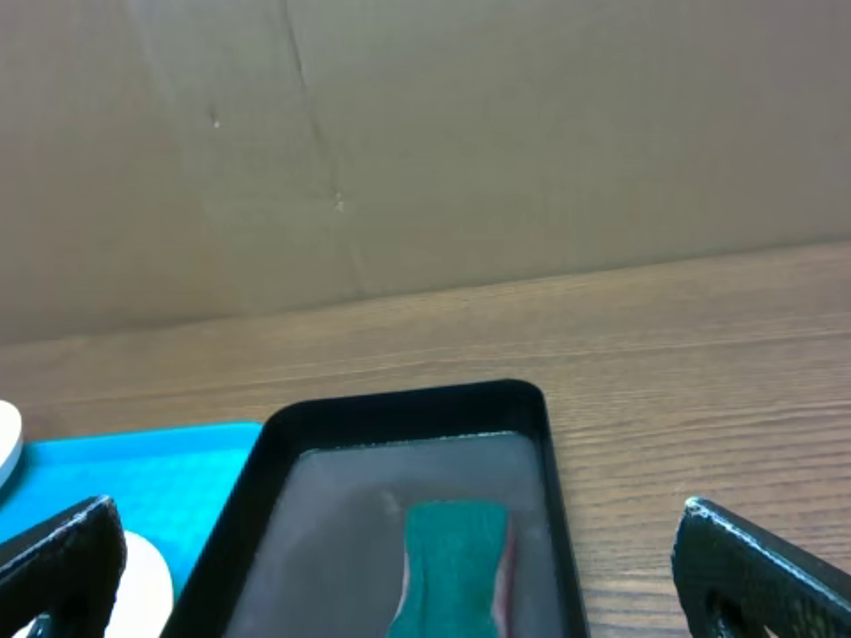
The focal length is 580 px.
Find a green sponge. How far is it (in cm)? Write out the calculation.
Pixel: (458, 532)
Opposite edges: (406, 569), (509, 569)
Span in the image = 509 - 406 = 103 px
True span: about 4.9 cm
Distance = focal length * true span / span in the image = 580 * 4.9 / 103 = 27.6 cm
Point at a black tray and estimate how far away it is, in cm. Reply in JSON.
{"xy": [362, 454], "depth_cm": 40.3}
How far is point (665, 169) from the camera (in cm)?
54.0
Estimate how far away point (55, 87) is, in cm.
58.9
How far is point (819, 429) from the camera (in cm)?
34.0
